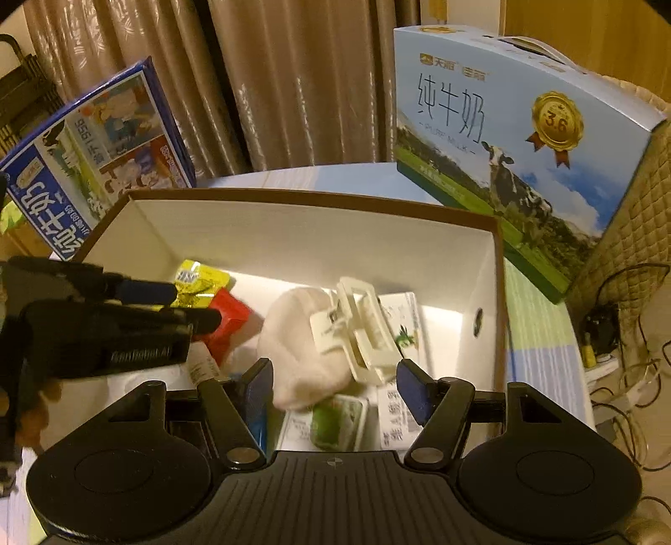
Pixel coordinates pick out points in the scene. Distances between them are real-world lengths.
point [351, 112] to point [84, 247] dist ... 121.2 cm
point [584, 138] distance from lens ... 15.1 cm
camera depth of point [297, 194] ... 21.5 cm
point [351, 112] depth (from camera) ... 116.4 cm
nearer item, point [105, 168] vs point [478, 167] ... point [478, 167]
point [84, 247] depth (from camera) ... 22.8 cm
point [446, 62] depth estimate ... 22.3 cm
